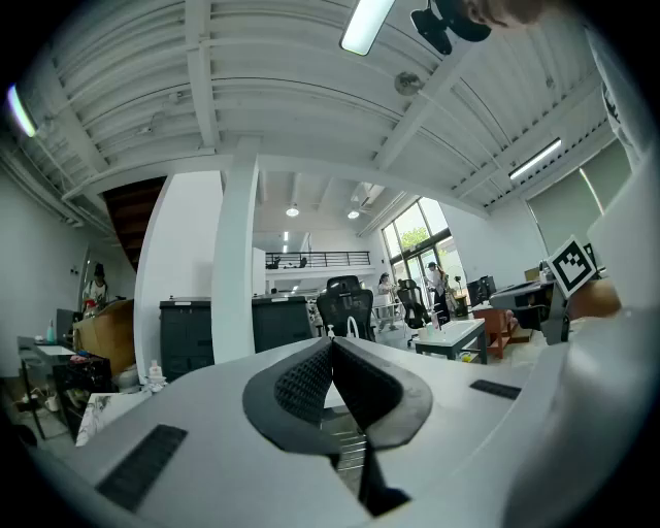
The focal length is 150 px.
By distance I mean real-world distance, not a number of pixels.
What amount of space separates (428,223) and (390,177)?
4396 millimetres

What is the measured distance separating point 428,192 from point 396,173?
0.788 metres

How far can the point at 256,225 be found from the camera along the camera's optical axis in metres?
5.825

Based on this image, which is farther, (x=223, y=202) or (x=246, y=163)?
(x=246, y=163)

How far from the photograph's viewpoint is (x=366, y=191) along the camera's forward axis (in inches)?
220.02

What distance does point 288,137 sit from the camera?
1.383m

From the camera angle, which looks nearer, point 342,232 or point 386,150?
point 386,150

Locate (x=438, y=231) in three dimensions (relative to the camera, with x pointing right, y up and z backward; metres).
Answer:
(3.871, 1.115, -4.810)

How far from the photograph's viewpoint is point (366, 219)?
692.6 cm

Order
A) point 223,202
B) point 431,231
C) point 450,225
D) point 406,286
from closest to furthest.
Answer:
point 223,202 < point 406,286 < point 450,225 < point 431,231

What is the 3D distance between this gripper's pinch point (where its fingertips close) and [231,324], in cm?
96.9

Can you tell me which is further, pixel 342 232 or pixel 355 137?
pixel 342 232

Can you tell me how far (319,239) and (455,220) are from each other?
16.061ft

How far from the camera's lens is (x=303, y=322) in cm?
126.4

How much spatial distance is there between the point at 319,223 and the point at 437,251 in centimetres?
470.0

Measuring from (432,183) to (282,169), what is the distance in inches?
96.35

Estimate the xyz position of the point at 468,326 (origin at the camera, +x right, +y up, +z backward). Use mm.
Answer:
(1299, -596, -1107)

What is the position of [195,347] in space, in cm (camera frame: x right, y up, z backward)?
(-101.9, -64.1, -87.5)

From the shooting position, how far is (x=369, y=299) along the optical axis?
4.619ft

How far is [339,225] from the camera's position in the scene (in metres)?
6.585

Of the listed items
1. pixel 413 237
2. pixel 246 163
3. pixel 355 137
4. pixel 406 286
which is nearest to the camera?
pixel 246 163

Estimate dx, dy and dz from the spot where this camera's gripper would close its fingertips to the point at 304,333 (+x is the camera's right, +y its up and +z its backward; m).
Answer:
(-0.218, -0.545, -1.127)

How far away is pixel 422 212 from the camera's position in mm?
5317

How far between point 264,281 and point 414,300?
2.531m

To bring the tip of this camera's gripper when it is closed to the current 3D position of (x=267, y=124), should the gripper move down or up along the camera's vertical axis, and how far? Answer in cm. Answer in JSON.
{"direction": "up", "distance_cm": 144.7}

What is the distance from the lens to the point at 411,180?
6.526 feet

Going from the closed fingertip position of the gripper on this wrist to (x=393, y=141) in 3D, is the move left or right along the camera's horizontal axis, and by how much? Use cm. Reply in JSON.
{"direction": "right", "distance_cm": 72.9}
